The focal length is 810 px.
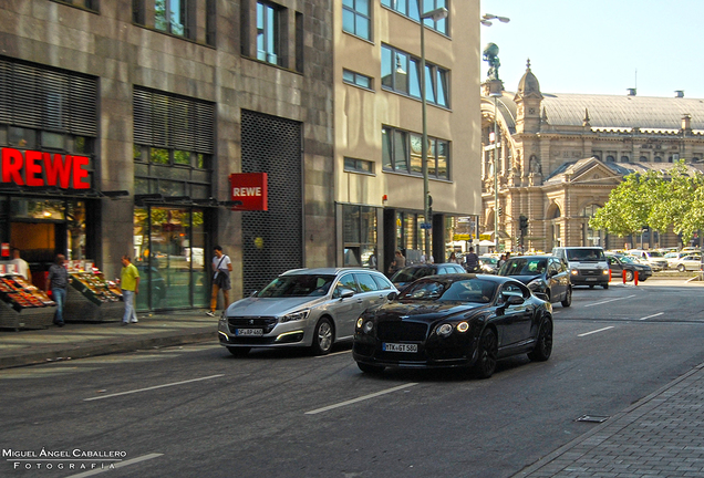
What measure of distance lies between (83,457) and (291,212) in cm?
2142

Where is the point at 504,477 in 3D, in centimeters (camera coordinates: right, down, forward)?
(115, 180, 611)

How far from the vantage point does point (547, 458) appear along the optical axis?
6434mm

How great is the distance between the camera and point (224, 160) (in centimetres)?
2450

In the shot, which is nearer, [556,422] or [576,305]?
[556,422]

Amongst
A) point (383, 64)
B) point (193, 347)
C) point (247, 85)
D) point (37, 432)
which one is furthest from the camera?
point (383, 64)

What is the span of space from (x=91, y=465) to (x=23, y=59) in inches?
553

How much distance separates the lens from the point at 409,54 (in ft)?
116

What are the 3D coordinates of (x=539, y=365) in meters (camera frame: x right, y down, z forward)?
(2.91, 1.96, 12.56)

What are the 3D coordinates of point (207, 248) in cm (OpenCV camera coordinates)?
(-435, 28, 2444)

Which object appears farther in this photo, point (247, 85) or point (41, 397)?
point (247, 85)

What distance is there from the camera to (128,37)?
21.2 metres

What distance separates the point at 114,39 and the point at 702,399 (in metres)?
16.9

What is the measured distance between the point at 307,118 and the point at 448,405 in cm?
2048

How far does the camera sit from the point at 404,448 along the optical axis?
23.4 feet

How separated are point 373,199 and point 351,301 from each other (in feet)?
57.2

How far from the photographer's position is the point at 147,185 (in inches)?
856

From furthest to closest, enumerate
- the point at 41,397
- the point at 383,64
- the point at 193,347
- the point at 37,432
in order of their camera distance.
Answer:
the point at 383,64, the point at 193,347, the point at 41,397, the point at 37,432

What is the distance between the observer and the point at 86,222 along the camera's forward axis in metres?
20.2

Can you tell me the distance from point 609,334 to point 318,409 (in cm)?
1005

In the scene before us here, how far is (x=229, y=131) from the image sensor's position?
24719 millimetres

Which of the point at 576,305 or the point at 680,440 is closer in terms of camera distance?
the point at 680,440

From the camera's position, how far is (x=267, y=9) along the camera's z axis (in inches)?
1073
